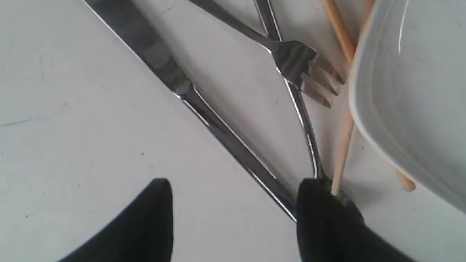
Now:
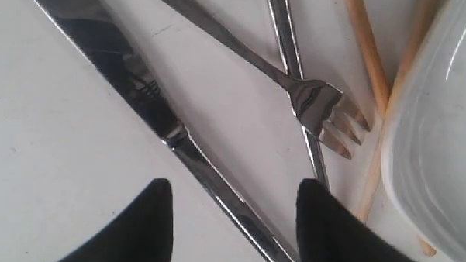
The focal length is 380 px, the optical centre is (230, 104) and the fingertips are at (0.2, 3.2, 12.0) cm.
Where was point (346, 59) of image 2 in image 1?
[316, 24]
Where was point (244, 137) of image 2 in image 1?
[240, 91]
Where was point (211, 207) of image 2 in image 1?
[218, 149]
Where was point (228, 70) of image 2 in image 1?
[222, 37]
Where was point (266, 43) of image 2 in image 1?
[250, 15]
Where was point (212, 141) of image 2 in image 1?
[215, 95]
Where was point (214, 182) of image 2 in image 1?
[219, 129]
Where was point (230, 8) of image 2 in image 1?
out of view
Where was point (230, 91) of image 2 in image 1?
[225, 54]
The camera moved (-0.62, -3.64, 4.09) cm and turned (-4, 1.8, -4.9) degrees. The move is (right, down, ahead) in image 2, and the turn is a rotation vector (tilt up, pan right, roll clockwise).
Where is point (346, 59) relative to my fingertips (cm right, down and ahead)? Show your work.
Same point in image 1: (316, 24)
Lens distortion: small
Without the rotation = (316, 24) rotated by (4, -1.8, 4.9) degrees = (313, 4)
Shift in y = 4 − 59 = -55 px
Pixels from centre = 4 − 104 = -100 px
Depth = (focal length × move down − pixels from centre × move ahead) / shift = (380 × (-3.64) − (-100) × 4.09) / (-55) = (-1383.2 − (-409)) / (-55) = -974.2 / (-55) = 17.7 cm
Right of the camera = (x − centre x) × depth / focal length = (346 − 230) × 17.7 / 380 = 5.4 cm
Down from the camera = (y − centre y) × depth / focal length = (59 − 104) × 17.7 / 380 = -2.1 cm
Offset = (right, down, depth) − fingertips = (5.4, -2.1, 17.7) − (0.2, 3.2, 12.0) = (5.2, -5.3, 5.7) cm
If I closed now, would that point be between the fingertips? no
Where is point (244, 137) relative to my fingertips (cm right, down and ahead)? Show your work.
Same point in image 1: (240, 91)
Lens distortion: small
Without the rotation = (240, 91) rotated by (4, -1.8, 4.9) degrees = (230, 65)
Shift in y = 65 − 137 = -72 px
Pixels from centre = 65 − 104 = -39 px
Depth = (focal length × move down − pixels from centre × move ahead) / shift = (380 × (-3.64) − (-39) × 4.09) / (-72) = (-1383.2 − (-159.51)) / (-72) = -1223.69 / (-72) = 17.0 cm
Right of the camera = (x − centre x) × depth / focal length = (244 − 230) × 17.0 / 380 = 0.6 cm
Down from the camera = (y − centre y) × depth / focal length = (137 − 104) × 17.0 / 380 = 1.5 cm
Offset = (right, down, depth) − fingertips = (0.6, 1.5, 17.0) − (0.2, 3.2, 12.0) = (0.4, -1.7, 5.0) cm
If I closed now, would that point be between the fingertips? no
